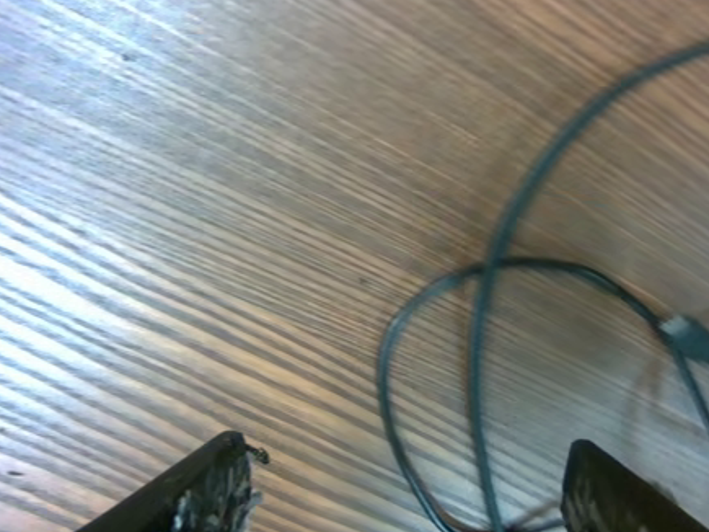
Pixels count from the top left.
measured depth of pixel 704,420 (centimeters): 20.0
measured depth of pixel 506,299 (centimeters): 18.3
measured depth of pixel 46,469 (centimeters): 19.1
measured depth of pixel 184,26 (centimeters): 15.8
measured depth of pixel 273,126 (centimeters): 16.5
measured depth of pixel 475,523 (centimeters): 20.7
